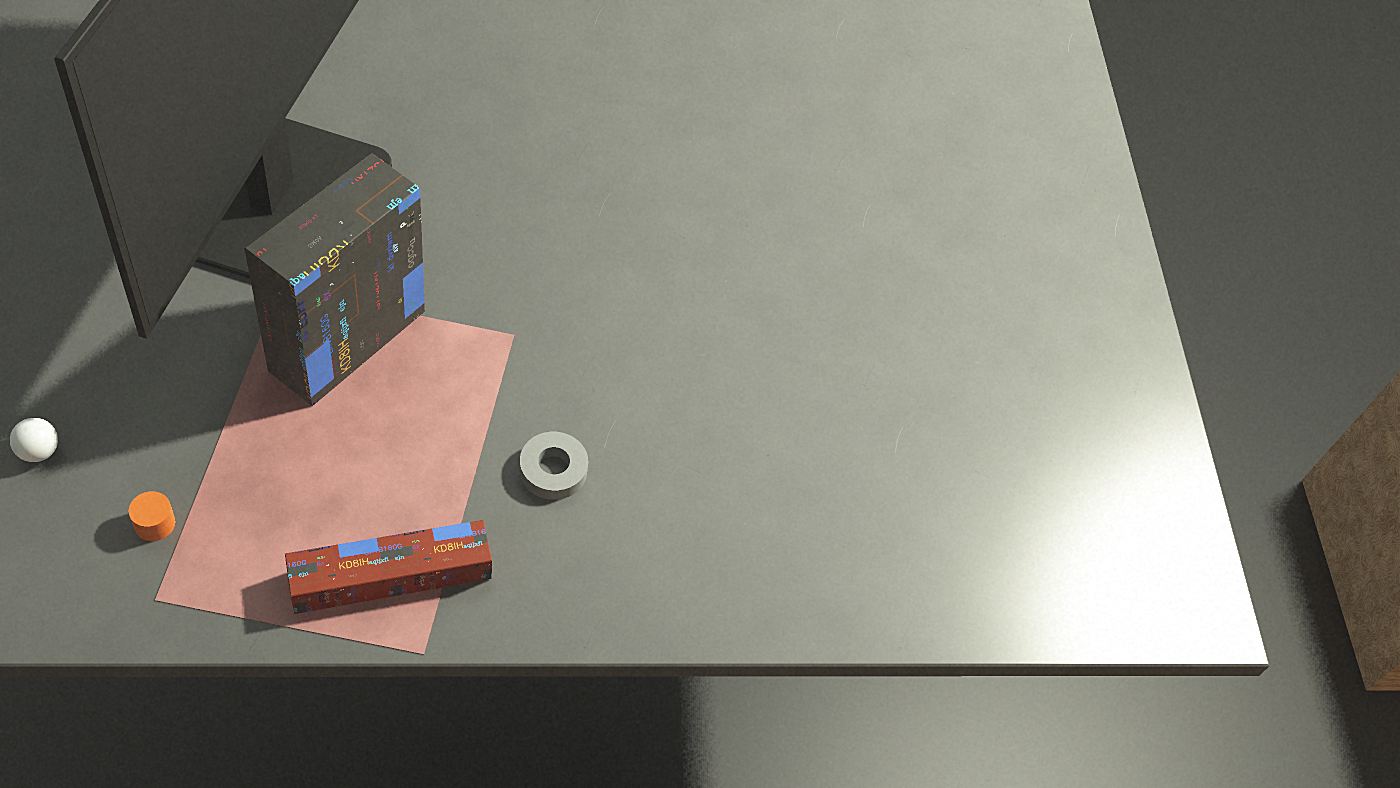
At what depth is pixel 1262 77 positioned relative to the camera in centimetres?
342.1

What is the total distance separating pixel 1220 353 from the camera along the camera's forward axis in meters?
2.97

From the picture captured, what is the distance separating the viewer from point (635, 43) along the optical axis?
1921mm

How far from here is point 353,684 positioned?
239.6 centimetres

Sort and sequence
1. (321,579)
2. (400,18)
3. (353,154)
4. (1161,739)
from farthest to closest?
(1161,739) → (400,18) → (353,154) → (321,579)

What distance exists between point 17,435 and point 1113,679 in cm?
177.8

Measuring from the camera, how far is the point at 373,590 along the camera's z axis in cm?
145.2

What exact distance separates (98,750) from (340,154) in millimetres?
1080

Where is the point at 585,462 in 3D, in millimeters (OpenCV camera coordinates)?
(-116, 69, 1561)

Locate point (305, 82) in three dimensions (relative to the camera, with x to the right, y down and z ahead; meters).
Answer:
(-0.419, -0.330, 1.640)

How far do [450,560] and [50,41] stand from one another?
84.5cm

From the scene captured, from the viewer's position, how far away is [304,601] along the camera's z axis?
1435 millimetres

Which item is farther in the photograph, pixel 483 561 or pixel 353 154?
pixel 353 154

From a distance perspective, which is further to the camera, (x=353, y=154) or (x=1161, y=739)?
(x=1161, y=739)

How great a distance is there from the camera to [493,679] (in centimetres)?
242.9

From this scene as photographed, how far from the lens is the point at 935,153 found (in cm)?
188.2

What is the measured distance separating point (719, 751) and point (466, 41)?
116.2cm
